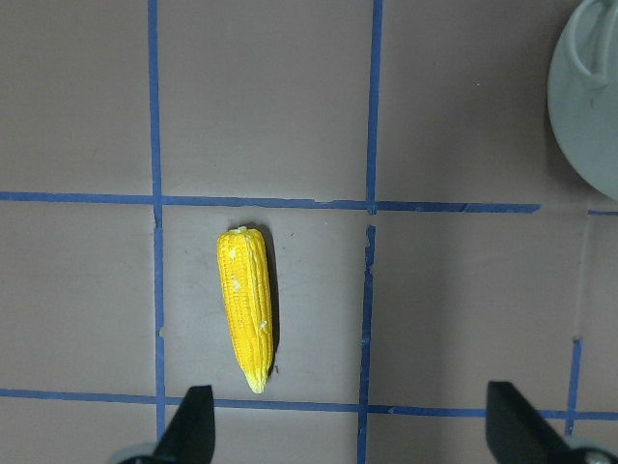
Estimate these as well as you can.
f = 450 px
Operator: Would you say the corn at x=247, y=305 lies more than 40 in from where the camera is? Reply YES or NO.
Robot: NO
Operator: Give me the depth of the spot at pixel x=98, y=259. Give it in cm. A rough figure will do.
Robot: Its depth is about 49 cm.
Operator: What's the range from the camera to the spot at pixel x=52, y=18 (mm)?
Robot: It's about 465 mm away.
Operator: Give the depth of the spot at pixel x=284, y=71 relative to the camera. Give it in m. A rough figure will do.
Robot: Roughly 0.46 m from the viewpoint.
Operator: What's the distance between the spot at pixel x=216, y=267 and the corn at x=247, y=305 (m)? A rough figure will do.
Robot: Roughly 0.07 m in a straight line.
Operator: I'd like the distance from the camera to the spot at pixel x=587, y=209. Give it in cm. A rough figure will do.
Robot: It's 47 cm away.
